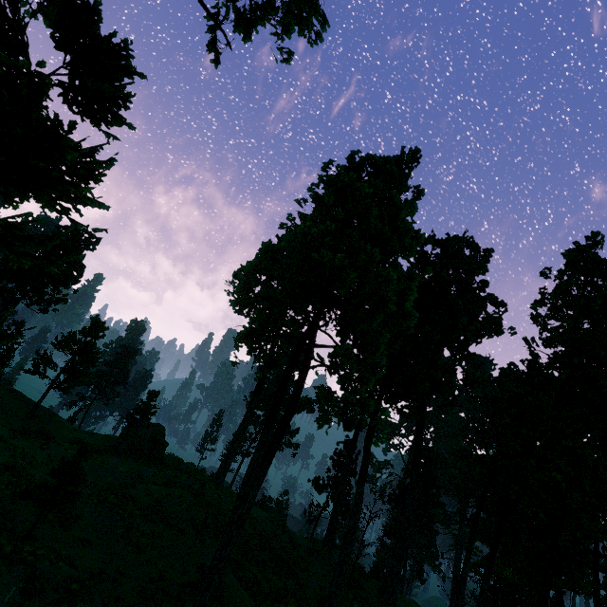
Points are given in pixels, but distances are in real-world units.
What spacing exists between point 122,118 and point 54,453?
27695mm

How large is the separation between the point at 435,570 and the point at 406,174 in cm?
8356

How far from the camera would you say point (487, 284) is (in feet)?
126

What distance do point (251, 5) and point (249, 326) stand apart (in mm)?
26345

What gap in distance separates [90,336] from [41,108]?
31681mm

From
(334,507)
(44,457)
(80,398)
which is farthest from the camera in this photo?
(80,398)

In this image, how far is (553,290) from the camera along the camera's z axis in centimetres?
3712

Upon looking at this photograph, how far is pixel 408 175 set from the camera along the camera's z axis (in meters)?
22.5

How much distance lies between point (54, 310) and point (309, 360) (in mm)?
46106

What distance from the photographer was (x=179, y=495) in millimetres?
20016

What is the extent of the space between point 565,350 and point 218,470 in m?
27.7

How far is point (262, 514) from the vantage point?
27.2 metres

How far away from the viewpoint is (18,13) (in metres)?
8.06

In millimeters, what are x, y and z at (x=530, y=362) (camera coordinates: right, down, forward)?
(20793, 5426, 27781)

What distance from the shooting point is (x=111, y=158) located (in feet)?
34.0

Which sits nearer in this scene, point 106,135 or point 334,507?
point 106,135

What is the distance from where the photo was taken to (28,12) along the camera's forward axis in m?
16.9

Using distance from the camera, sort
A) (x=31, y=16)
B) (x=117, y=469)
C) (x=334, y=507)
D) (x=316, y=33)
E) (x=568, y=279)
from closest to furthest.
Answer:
(x=31, y=16) < (x=316, y=33) < (x=117, y=469) < (x=334, y=507) < (x=568, y=279)

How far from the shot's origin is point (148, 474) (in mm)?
24297

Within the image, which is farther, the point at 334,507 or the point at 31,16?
the point at 334,507

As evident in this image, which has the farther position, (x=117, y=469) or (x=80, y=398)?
(x=80, y=398)

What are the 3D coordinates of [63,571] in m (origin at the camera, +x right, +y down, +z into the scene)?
(-7.98, 8.90, 10.08)

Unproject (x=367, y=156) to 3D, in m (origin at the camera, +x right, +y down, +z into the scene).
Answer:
(3.86, -8.88, 18.28)
